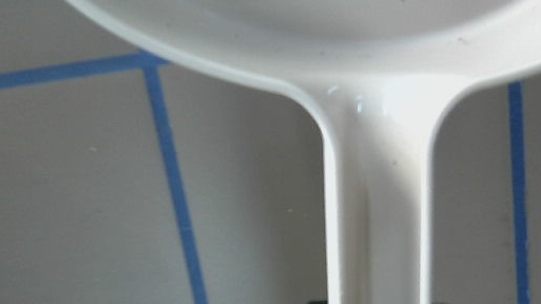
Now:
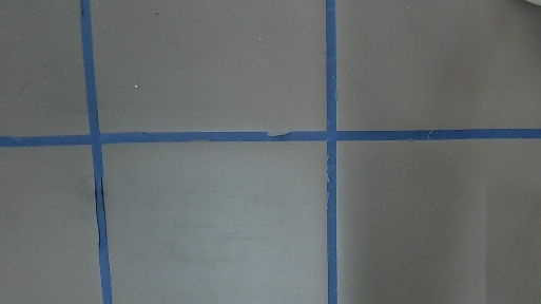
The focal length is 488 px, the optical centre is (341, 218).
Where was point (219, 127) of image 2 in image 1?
out of view
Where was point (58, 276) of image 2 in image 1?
out of view
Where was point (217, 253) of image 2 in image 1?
out of view
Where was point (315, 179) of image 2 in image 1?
out of view
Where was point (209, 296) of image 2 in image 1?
out of view
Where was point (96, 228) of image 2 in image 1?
out of view
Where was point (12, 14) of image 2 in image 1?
out of view
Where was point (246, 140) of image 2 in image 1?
out of view
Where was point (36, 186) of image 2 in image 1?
out of view
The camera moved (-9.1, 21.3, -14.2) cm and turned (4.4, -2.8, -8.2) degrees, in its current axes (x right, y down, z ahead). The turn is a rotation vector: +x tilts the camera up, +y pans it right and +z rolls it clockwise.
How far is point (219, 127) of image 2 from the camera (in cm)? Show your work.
In image 1: out of view, so can't triangulate
Estimated depth ≈ 48.7 cm
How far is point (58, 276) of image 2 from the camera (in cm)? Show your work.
In image 1: out of view, so can't triangulate
Estimated depth ≈ 50.7 cm
